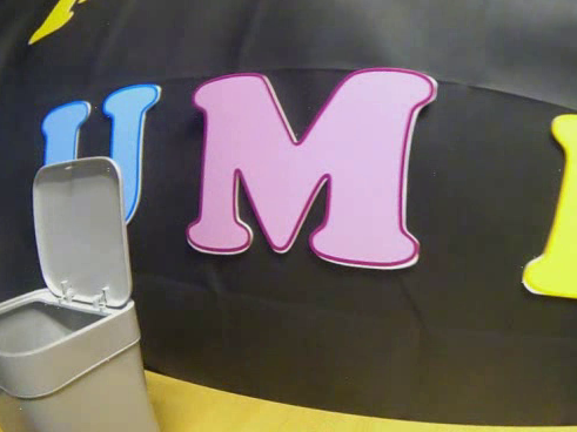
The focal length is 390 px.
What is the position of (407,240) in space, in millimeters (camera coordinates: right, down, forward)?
(164, 36, 498)

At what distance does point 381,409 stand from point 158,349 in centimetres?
45.1

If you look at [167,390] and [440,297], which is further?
[167,390]

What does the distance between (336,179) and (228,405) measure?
0.483 meters

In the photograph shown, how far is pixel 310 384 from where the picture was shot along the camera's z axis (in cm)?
58.0

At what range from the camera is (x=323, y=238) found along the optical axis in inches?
21.03

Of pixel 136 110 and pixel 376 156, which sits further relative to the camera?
pixel 136 110

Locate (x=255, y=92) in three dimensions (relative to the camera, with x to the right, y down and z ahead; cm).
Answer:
(-6.4, -21.8, 55.7)

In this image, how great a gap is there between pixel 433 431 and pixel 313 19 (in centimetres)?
80.5

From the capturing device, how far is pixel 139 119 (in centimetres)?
62.4

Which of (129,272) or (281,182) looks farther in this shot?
(281,182)

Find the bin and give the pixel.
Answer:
[69,399]

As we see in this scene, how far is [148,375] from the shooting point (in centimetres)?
70.0

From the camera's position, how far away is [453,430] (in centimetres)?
48.1

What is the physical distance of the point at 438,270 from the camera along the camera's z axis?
19.29 inches

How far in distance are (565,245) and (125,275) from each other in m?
0.599

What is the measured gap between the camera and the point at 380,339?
1.734 ft

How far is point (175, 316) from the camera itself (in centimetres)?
64.3
